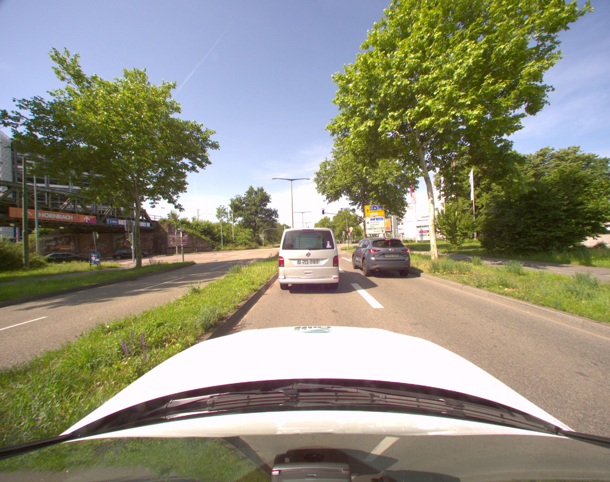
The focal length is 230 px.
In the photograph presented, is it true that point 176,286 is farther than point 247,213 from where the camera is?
No

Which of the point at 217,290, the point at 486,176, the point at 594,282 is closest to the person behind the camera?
the point at 217,290

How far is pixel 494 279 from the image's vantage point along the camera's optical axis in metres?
6.46

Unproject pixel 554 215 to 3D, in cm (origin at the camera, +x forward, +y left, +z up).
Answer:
(1296, -1391, 135)

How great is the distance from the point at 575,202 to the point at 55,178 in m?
29.6

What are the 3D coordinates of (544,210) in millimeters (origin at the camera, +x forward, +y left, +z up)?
(13190, -13621, 1639)

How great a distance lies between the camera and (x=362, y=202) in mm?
27001

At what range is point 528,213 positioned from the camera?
1344 centimetres

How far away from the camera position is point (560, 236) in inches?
518

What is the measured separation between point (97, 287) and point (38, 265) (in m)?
14.1

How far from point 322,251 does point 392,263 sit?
370 cm

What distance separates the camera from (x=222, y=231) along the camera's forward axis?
5697cm

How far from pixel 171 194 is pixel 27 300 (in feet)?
46.0

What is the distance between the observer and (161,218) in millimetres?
45625

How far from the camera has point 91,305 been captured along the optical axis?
21.5 feet

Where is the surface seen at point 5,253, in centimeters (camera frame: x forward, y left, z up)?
(1600, 2129, -94)

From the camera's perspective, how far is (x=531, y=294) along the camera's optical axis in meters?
5.31

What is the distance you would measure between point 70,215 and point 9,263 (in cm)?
1631

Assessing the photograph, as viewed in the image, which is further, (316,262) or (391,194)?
(391,194)

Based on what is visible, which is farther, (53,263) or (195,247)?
(195,247)

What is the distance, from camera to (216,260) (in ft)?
81.3

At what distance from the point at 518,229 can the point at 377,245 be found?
35.7ft

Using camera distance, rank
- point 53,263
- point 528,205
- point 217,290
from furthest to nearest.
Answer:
point 53,263
point 528,205
point 217,290
